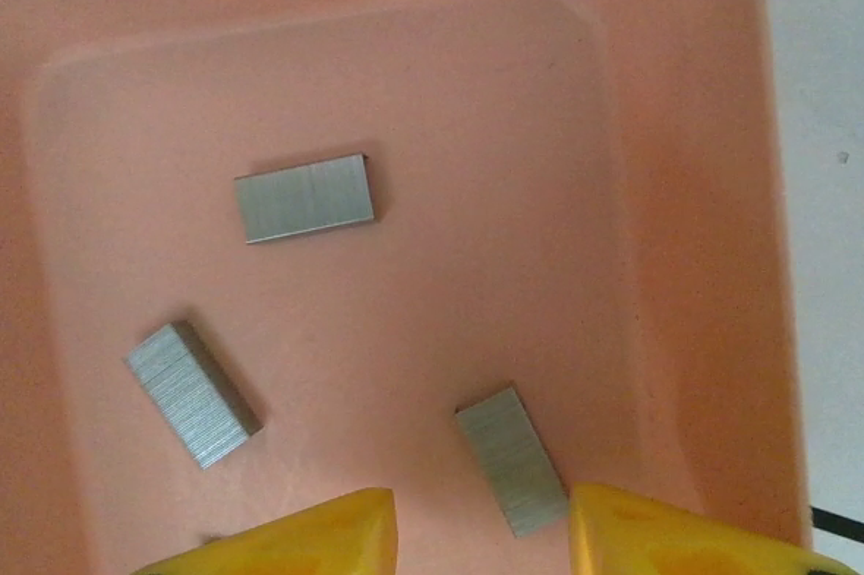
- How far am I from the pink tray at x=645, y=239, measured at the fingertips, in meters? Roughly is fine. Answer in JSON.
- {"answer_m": 0.06}
